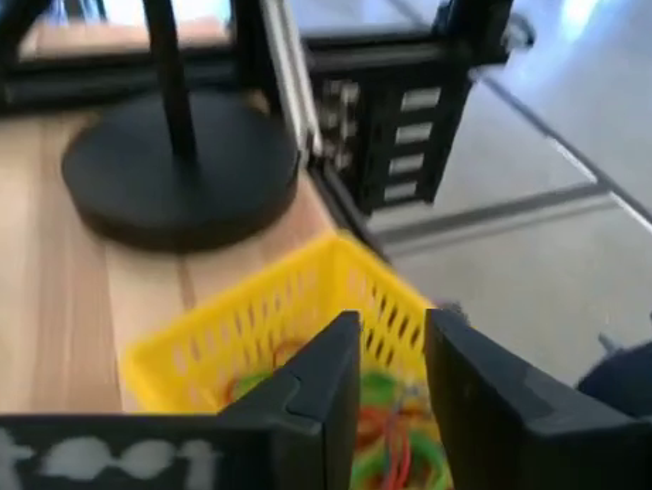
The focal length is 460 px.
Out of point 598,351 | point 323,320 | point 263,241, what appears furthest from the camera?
point 598,351

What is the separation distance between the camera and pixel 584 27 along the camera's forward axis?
2.947m

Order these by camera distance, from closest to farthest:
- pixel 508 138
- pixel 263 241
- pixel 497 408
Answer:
pixel 497 408
pixel 263 241
pixel 508 138

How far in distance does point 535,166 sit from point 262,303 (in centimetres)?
182.4

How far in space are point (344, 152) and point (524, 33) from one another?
0.242m

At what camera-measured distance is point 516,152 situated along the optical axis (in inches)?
72.69

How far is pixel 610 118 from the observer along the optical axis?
6.904 ft

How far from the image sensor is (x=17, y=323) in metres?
0.248

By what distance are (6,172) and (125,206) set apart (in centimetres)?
12.1

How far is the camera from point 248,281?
201mm

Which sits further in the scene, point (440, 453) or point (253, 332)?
point (253, 332)

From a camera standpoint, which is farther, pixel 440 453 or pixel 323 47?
pixel 323 47

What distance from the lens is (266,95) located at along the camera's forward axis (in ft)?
1.358

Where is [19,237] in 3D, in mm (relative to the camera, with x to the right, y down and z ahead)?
(-187, -5, 291)

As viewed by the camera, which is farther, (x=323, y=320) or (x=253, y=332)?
(x=323, y=320)

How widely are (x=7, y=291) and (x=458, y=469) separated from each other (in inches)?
10.67

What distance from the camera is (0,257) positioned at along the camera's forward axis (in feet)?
0.918

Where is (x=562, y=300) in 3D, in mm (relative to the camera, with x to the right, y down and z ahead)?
(694, 164, 1297)

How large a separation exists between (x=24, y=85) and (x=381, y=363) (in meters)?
0.365

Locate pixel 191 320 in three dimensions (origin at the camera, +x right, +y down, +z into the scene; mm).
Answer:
(-53, 30, 186)

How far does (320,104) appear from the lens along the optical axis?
46.6 cm

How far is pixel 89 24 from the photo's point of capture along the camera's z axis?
1.617 feet

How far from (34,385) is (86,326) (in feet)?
0.120
